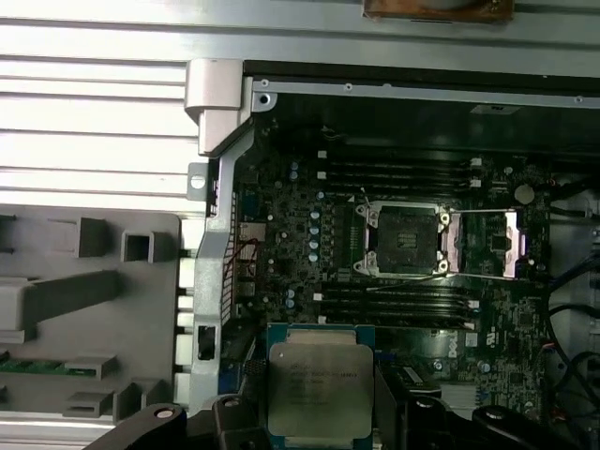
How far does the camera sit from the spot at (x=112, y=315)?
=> 37.8 cm.
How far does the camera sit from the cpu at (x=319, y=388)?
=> 15.0 cm.
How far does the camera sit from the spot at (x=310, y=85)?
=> 22.0 cm.
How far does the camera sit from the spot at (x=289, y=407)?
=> 15.1 cm.
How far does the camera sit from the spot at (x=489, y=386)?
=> 36.2 cm.
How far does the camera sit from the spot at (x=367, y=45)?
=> 39.6 cm.
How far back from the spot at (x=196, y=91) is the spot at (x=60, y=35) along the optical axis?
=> 17.5 cm.
